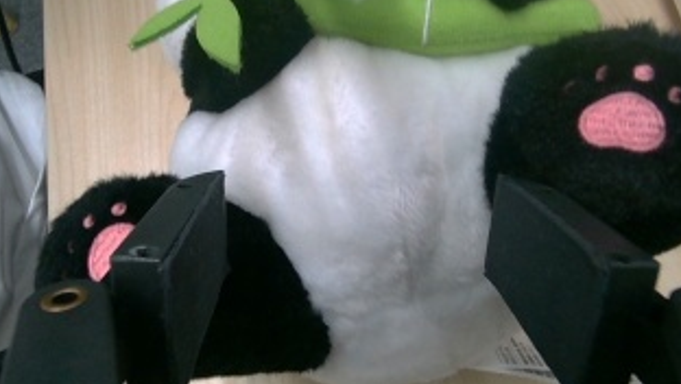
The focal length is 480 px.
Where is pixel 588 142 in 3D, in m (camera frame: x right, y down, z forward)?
(0.047, -0.010, 0.093)

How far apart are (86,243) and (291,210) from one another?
0.154 ft

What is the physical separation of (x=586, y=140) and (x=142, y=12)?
25.4 centimetres

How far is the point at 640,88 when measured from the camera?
0.294 ft

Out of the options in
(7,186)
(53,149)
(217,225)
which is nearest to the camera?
(217,225)

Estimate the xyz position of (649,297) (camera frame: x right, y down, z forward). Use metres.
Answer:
(0.041, 0.014, 0.066)

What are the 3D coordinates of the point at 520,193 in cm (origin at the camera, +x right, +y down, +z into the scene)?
(3.2, 0.0, 8.7)

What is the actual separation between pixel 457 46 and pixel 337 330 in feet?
0.267

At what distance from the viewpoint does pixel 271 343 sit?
0.390 feet

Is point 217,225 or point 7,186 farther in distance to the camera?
point 7,186

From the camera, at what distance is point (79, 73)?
24.6cm

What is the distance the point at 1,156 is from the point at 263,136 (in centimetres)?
28.1

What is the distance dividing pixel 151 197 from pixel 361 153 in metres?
0.049

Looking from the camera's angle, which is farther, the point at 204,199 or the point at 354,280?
the point at 354,280

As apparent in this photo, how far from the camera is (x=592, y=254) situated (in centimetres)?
6.8

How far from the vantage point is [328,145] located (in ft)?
0.382

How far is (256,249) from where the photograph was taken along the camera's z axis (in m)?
0.118

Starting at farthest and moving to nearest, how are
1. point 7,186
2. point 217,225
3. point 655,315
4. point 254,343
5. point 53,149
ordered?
point 7,186 > point 53,149 > point 254,343 > point 217,225 > point 655,315

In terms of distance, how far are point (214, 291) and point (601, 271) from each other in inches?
2.39

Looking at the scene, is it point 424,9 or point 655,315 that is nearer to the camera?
point 655,315

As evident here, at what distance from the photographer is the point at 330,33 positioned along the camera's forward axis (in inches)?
4.91

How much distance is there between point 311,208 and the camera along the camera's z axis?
0.383 ft

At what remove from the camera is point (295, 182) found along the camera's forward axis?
0.386 ft
